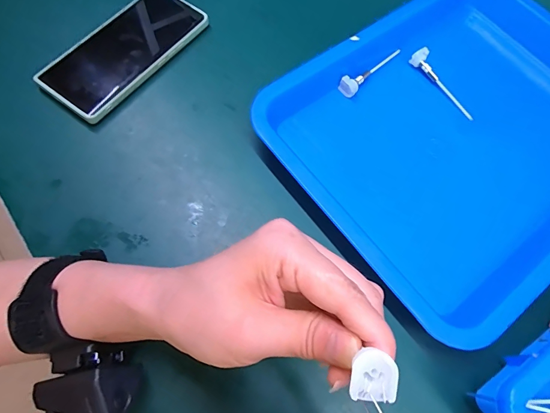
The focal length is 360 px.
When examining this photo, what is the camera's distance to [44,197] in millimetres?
297

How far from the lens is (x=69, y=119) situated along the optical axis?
0.33 m

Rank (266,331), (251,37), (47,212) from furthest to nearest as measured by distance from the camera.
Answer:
(251,37)
(47,212)
(266,331)

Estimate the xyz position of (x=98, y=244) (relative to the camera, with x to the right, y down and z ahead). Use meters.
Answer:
(-0.142, 0.030, 0.287)

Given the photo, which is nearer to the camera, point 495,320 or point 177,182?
point 495,320

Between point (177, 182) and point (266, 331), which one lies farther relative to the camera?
point (177, 182)

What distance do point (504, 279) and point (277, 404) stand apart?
19.2cm

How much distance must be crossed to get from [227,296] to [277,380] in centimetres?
13.7

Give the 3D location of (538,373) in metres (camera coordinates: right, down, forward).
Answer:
(0.157, 0.099, 0.213)

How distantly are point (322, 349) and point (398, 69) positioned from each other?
1.003 ft

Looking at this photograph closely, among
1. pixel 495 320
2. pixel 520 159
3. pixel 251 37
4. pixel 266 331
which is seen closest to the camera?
pixel 266 331

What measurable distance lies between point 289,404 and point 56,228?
0.747ft

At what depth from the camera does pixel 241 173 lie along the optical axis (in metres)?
0.32

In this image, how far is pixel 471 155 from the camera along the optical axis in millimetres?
330

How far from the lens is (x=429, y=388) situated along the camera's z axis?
261mm

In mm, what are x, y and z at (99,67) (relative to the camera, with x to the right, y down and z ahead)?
(-163, -129, 333)

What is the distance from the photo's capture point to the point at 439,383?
26.2cm

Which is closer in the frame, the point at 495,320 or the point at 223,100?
the point at 495,320

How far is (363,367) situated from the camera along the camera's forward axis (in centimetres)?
13.3

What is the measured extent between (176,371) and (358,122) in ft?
0.86

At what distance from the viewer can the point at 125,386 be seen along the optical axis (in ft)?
0.71

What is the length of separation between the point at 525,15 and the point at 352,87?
197 millimetres

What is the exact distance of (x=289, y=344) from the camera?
0.15 m
